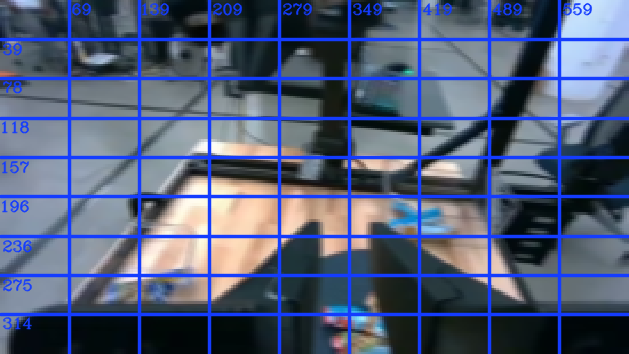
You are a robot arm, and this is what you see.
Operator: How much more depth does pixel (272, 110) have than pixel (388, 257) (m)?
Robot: 3.21
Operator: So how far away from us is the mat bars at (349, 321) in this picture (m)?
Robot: 0.49
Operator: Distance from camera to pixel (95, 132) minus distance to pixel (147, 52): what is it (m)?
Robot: -1.23
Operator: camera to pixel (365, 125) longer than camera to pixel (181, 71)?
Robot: nope
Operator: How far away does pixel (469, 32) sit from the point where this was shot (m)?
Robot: 5.38
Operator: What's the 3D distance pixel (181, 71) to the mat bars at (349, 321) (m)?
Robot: 3.97
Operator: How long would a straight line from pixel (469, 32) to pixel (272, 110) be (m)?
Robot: 4.06
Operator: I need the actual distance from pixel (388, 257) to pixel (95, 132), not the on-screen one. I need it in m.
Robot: 3.34
